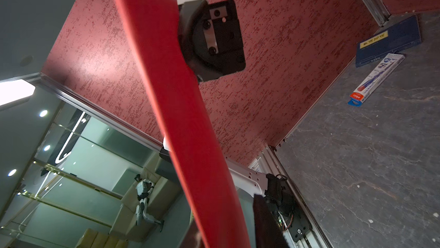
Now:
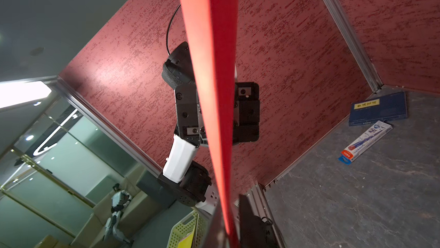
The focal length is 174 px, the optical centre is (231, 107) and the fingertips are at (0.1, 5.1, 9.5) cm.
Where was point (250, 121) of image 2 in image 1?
[233, 48]
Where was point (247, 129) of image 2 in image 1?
[231, 57]
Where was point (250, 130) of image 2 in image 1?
[234, 57]
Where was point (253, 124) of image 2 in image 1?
[235, 50]
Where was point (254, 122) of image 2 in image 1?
[237, 49]
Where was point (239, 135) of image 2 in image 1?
[222, 65]
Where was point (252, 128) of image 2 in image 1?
[235, 54]
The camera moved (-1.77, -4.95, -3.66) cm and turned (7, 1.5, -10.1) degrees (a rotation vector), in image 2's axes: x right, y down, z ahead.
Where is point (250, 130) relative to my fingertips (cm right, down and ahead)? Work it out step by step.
In image 1: (234, 57)
Lens distortion: small, but non-square pixels can throw off triangulation
Estimated depth ≈ 21.2 cm
Right of the camera ≈ 2.3 cm
Down from the camera ≈ 2.6 cm
Offset = (right, down, depth) - fingertips = (2.3, 2.6, 21.2) - (0.1, 5.1, 9.5) = (2.2, -2.5, 11.7) cm
Between the fingers? no
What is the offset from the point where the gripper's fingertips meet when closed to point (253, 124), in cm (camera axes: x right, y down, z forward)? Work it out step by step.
In image 1: (235, 50)
Lens distortion: small, but non-square pixels can throw off triangulation
Estimated depth ≈ 21.7 cm
Right of the camera ≈ 2.7 cm
Down from the camera ≈ 1.9 cm
Offset = (right, down, depth) - fingertips = (2.7, 1.9, 21.7) - (0.1, 5.1, 9.5) = (2.6, -3.2, 12.2) cm
Between the fingers? no
